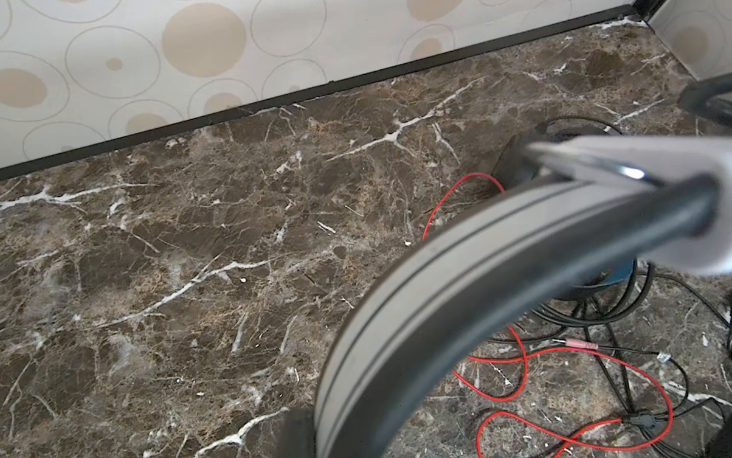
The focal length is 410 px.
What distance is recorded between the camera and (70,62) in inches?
16.91

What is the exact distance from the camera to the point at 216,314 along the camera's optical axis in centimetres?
46.1

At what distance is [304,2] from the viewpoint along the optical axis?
49.6 centimetres

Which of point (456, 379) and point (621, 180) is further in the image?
point (456, 379)

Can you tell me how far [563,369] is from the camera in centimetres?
49.1

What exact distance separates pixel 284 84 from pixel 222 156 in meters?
0.15

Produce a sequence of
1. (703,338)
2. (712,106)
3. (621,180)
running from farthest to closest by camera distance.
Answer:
1. (703,338)
2. (712,106)
3. (621,180)

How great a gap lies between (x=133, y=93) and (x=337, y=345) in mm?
547

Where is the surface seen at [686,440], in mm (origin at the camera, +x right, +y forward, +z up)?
(330, 482, -204)

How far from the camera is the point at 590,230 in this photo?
6.2cm

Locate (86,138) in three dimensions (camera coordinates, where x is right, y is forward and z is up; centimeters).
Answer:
(-39.3, 52.8, 11.8)

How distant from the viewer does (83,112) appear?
1.615 ft

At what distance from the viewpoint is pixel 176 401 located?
42.4cm

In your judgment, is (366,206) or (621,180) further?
(366,206)

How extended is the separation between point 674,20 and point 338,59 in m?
0.60

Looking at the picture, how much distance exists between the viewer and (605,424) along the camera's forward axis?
476mm

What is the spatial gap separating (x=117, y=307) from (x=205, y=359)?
119mm

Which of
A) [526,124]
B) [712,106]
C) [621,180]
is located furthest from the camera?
[526,124]

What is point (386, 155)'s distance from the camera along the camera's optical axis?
0.56 metres

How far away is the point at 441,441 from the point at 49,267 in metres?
0.48

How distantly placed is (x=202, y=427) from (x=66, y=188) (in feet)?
1.09

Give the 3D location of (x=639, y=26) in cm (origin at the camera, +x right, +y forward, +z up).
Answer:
(45.2, 71.7, 31.9)

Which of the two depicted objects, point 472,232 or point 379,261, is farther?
point 379,261
